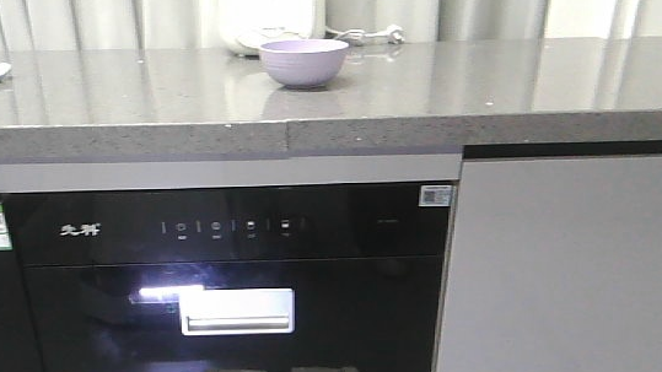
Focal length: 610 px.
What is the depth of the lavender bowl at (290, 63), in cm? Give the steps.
Actual span ≈ 11.7 cm
Edge pixels: (262, 63), (342, 63)
Span in pixels = 342 - 262 = 80 px
Distance from the camera = focal length * actual span / span in pixels = 610 * 11.7 / 80 = 89.2 cm
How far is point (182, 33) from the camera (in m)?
1.322
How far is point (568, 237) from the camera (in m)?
0.844
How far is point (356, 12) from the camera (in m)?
1.302
